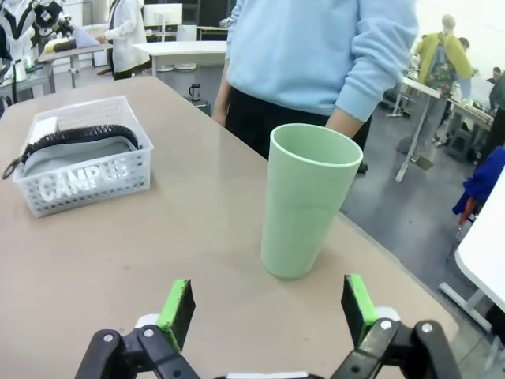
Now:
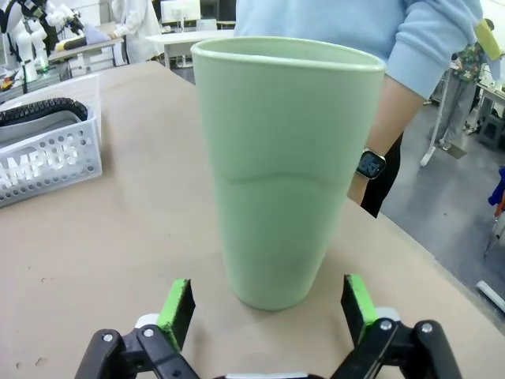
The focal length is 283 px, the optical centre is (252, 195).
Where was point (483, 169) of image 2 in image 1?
[450, 180]
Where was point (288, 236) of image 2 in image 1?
[307, 232]
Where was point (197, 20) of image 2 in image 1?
[178, 25]
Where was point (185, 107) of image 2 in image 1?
[198, 131]
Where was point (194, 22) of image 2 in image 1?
[175, 27]
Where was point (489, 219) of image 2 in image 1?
[453, 227]
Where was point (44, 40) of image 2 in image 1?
[31, 39]
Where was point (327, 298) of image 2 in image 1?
[320, 271]
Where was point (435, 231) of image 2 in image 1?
[401, 237]
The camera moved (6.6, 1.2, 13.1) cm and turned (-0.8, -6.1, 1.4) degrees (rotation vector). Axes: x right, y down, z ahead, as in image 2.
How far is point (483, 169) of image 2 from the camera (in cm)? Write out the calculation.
Same point in image 1: (450, 180)
Lens distortion: too large to triangulate
Estimated depth ≈ 211.2 cm
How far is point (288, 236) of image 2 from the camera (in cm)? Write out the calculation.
Same point in image 1: (307, 232)
Lens distortion: small
With the camera's turn undone = (307, 232) rotated by (0.8, 6.1, -1.4) degrees = (340, 227)
Parallax in x = 340 - 288 = 52 px
Pixels from centre = 340 - 252 = 88 px
Depth = (focal length * move right - pixels from centre * move ahead) / parallax = (283 * 6.6 - 88 * 13.1) / 52 = (1867.8 - 1152.8) / 52 = 715 / 52 = 13.8 cm
